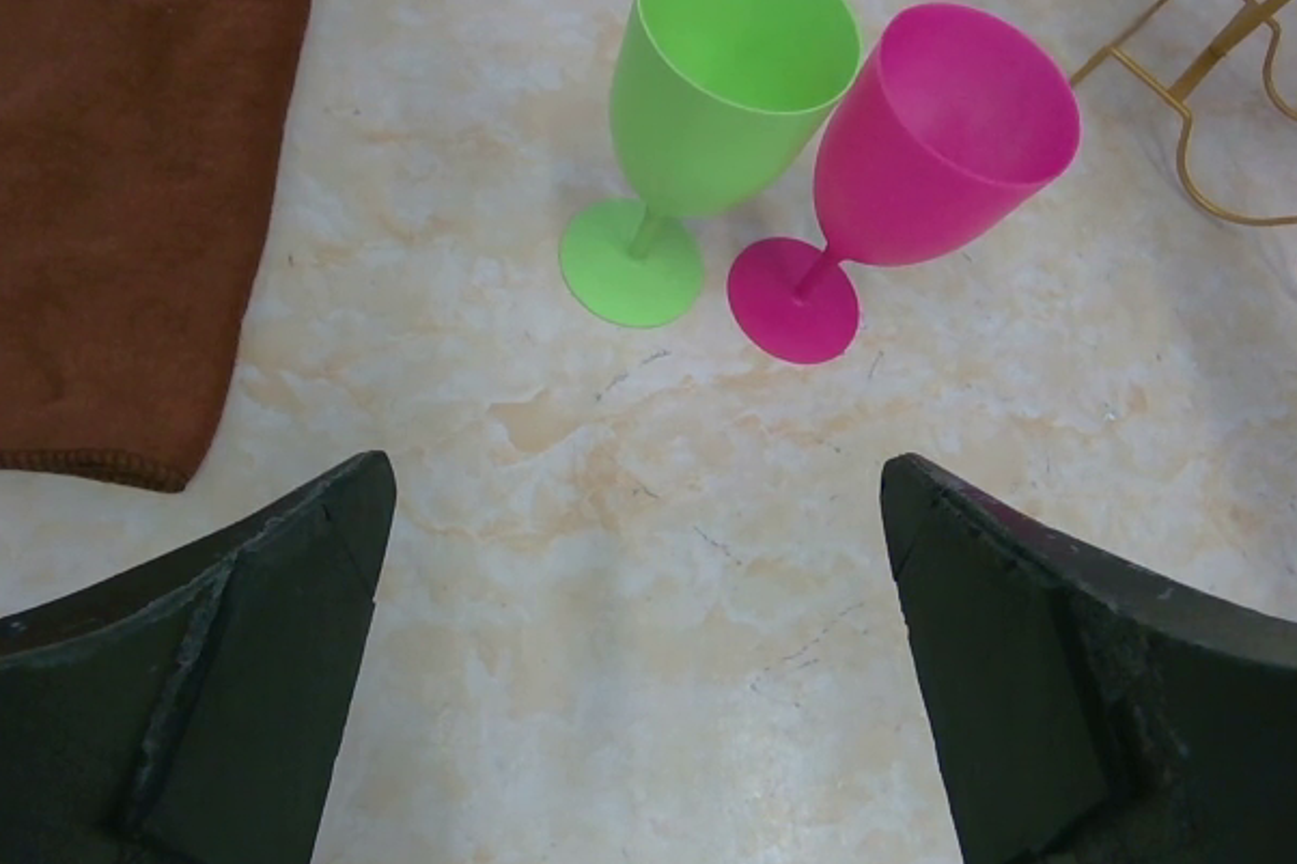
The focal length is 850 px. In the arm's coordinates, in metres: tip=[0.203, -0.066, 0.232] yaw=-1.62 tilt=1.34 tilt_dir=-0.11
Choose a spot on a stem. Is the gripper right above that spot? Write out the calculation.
Stem: pixel (802, 296)
Where the gripper would land: (508, 649)
Error right in the picture ≈ 0.140 m
Error up in the picture ≈ 0.182 m
Picture right, in the arm's axes = (cos(yaw), sin(yaw)) = (cos(-1.62), sin(-1.62)) = (-0.049, -0.999)
Picture up, in the arm's axes = (-sin(yaw), cos(yaw)) = (0.999, -0.049)
Move = error right × picture right + error up × picture up = 0.140 × (-0.049, -0.999) + 0.182 × (0.999, -0.049) = (0.175, -0.149) m
Goal = tip + move = (0.203, -0.066) + (0.175, -0.149) = (0.378, -0.215) m
Distance to move = √(0.175² + (-0.149)²) = 0.230 m
Lined up (within 0.02 m)? 0.230 ≥ 0.02, so no
